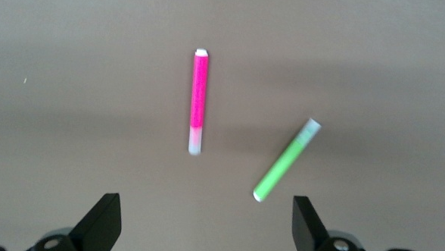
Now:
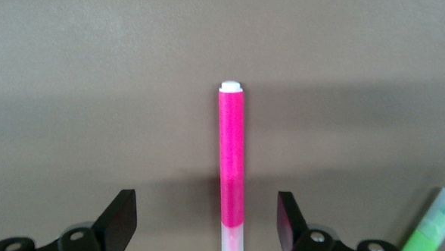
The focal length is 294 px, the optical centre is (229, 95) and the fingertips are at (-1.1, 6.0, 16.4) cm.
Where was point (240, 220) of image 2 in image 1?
[200, 123]
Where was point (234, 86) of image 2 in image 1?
[203, 51]
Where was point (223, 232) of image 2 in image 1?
[190, 131]
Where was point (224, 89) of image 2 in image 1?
[198, 53]
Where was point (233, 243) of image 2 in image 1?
[195, 137]
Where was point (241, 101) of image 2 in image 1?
[206, 61]
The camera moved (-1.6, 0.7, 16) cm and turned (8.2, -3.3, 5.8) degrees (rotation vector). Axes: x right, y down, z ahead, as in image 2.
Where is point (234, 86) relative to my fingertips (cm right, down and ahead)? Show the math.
Match in image 1: (203, 51)
Lens distortion: small
Without the rotation = (203, 51) rotated by (-8.2, 3.3, -5.8) degrees = (218, 95)
Parallax in x = 218 − 234 = -16 px
Pixels from centre = 218 − 229 = -11 px
Depth = (focal length × move right − pixels from centre × move ahead) ÷ parallax = (294 × (-1.6) − (-11) × 16) ÷ (-16) = (-470.4 − (-176)) ÷ (-16) = -294.4 ÷ (-16) = 18.4 cm
Right of the camera = (x − centre x) × depth ÷ focal length = (234 − 229) × 18.4 ÷ 294 = 0.3 cm
Down from the camera = (y − centre y) × depth ÷ focal length = (86 − 95) × 18.4 ÷ 294 = -0.6 cm
From the fingertips = (right, down, depth) − fingertips = (0.3, -0.6, 18.4) − (-1.1, 6.0, 16.4) = (1.4, -6.6, 2.0) cm
Would the fingertips close on that exact spot? no
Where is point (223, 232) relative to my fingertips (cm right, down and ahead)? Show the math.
Match in image 1: (190, 131)
Lens distortion: small
Without the rotation = (190, 131) rotated by (-8.2, 3.3, -5.8) degrees = (212, 177)
Parallax in y = 177 − 232 = -55 px
Pixels from centre = 177 − 95 = 82 px
Depth = (focal length × move down − pixels from centre × move ahead) ÷ parallax = (294 × 0.7 − 82 × 16) ÷ (-55) = (205.8 − 1312) ÷ (-55) = -1106.2 ÷ (-55) = 20.1 cm
Right of the camera = (x − centre x) × depth ÷ focal length = (223 − 229) × 20.1 ÷ 294 = -0.4 cm
Down from the camera = (y − centre y) × depth ÷ focal length = (232 − 95) × 20.1 ÷ 294 = 9.4 cm
From the fingertips = (right, down, depth) − fingertips = (-0.4, 9.4, 20.1) − (-1.1, 6.0, 16.4) = (0.7, 3.4, 3.7) cm
Would the fingertips close on that exact spot? no
